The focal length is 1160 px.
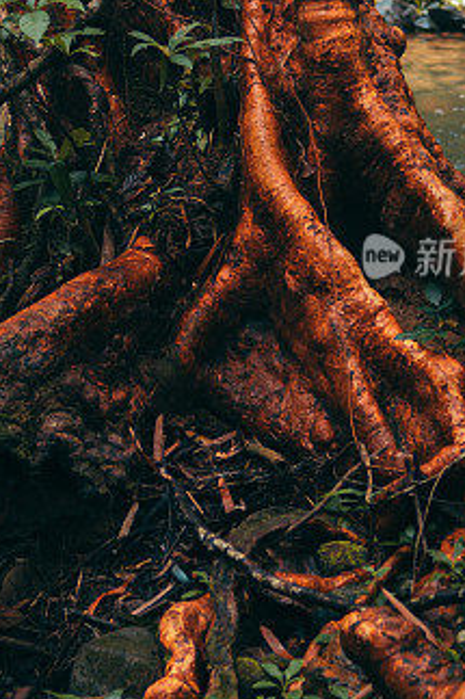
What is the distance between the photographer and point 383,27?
13.1 ft

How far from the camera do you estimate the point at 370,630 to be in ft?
8.01

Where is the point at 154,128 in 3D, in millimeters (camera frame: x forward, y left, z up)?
(4063, 275, 781)

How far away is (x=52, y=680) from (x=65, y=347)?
0.95 m

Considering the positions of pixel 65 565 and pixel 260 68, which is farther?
pixel 260 68

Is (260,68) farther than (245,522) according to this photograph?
Yes

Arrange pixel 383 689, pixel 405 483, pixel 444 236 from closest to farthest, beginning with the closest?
pixel 383 689 < pixel 405 483 < pixel 444 236

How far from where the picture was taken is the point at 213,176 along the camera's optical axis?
13.0 ft

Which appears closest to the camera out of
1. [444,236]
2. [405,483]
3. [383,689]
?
[383,689]

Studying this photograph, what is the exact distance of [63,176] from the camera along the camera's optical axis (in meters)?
3.76

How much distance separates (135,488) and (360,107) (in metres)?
1.42

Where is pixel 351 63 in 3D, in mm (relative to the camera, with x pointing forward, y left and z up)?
(3742, -383, 923)

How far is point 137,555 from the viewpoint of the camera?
320cm

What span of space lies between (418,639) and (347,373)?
1024 mm

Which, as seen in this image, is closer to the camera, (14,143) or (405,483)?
(405,483)

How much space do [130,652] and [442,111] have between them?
28.5ft

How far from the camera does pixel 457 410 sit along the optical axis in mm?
3070

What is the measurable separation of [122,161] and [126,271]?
58cm

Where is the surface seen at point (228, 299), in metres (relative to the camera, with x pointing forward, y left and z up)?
(3.65, 0.02, 0.16)

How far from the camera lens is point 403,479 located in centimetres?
304

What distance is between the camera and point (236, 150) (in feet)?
13.0

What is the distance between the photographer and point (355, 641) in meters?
2.46

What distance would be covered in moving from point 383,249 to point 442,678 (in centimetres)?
173
